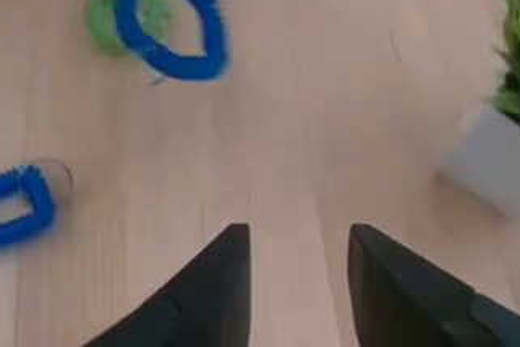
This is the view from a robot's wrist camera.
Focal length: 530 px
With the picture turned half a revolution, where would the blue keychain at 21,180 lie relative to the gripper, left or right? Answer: right
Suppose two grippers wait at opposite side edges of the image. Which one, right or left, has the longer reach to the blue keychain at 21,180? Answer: right
